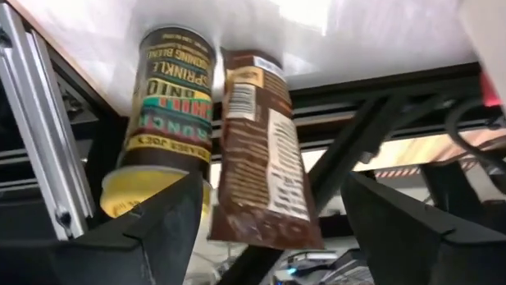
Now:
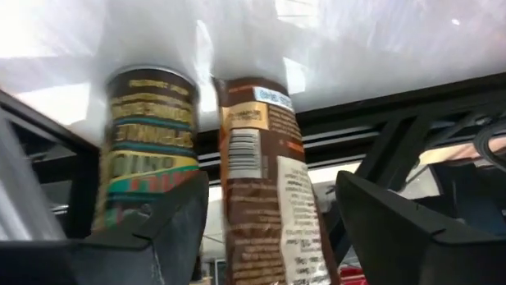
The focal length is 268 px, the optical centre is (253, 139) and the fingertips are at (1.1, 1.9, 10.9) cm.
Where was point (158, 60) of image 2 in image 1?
[185, 23]
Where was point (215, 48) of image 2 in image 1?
[226, 24]
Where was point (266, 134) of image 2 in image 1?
[260, 90]
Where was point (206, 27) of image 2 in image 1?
[222, 2]
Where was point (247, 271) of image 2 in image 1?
[237, 180]
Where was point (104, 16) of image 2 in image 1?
out of view
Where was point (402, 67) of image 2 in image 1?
[378, 54]
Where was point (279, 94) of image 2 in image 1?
[274, 65]
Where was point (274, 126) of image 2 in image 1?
[267, 86]
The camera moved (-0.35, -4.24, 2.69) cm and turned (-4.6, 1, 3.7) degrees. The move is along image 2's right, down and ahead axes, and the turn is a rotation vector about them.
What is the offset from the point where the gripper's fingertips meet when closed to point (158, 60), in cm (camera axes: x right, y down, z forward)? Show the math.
Match in image 1: (185, 23)
Lens distortion: small
Corrected for the turn = (185, 23) rotated by (4.6, -1, -3.7) degrees = (169, 1)
Disparity in y = 1 - 60 = -59 px
Pixels from centre = 1 - 139 = -138 px
Depth = (focal length * move down - pixels from centre * move ahead) / disparity = (268 * (-4.24) - (-138) * 2.69) / (-59) = (-1136.32 - (-371.22)) / (-59) = -765.1 / (-59) = 13.0 cm
Right of the camera = (x - centre x) * depth / focal length = (158 - 253) * 13.0 / 268 = -4.6 cm
Down from the camera = (y - centre y) * depth / focal length = (60 - 139) * 13.0 / 268 = -3.8 cm
From the fingertips = (right, down, depth) - fingertips = (-4.6, -3.8, 13.0) - (1.1, 1.9, 10.9) = (-5.7, -5.7, 2.1) cm
Between the fingers? no
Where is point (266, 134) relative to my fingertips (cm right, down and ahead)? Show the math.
Match in image 1: (260, 90)
Lens distortion: small
Corrected for the turn = (260, 90) rotated by (4.6, -1, -3.7) degrees = (251, 67)
Disparity in y = 67 - 134 = -67 px
Pixels from centre = 67 - 139 = -72 px
Depth = (focal length * move down - pixels from centre * move ahead) / disparity = (268 * (-4.24) - (-72) * 2.69) / (-67) = (-1136.32 - (-193.68)) / (-67) = -942.64 / (-67) = 14.1 cm
Right of the camera = (x - centre x) * depth / focal length = (266 - 253) * 14.1 / 268 = 0.7 cm
Down from the camera = (y - centre y) * depth / focal length = (134 - 139) * 14.1 / 268 = -0.3 cm
From the fingertips = (right, down, depth) - fingertips = (0.7, -0.3, 14.1) - (1.1, 1.9, 10.9) = (-0.4, -2.2, 3.2) cm
Between the fingers? no
